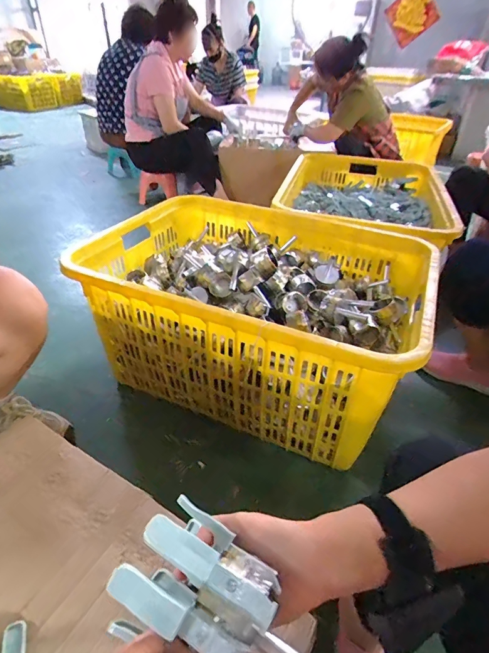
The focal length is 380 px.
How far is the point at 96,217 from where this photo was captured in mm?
2449

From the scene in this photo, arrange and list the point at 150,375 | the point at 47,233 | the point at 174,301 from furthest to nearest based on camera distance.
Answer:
the point at 47,233
the point at 150,375
the point at 174,301

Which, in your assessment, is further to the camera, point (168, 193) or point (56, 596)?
point (168, 193)

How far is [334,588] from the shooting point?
0.283 meters

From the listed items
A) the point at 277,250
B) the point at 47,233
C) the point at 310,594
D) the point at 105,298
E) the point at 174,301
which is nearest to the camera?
the point at 310,594

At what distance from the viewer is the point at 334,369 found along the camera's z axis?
712 millimetres

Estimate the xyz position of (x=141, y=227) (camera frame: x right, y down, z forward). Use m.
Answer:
(-0.309, -0.298, 1.139)

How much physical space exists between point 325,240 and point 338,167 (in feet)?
3.111

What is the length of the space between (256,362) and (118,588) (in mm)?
567

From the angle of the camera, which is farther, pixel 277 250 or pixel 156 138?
pixel 156 138

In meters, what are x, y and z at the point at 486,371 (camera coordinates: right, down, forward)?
(0.703, 0.130, 1.098)

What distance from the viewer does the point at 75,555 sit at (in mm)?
472

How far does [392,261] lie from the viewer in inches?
43.00

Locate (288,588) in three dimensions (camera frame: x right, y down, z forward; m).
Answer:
(0.032, 0.195, 0.281)

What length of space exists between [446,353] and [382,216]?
673 mm

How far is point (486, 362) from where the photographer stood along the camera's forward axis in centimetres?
108.2

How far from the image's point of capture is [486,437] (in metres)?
1.085

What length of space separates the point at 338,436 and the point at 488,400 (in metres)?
0.616

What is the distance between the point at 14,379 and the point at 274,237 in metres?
0.855

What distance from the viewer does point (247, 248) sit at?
130.0 cm

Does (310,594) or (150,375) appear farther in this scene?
(150,375)

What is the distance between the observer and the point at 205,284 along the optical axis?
3.130 feet

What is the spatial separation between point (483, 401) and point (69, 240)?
198.1cm
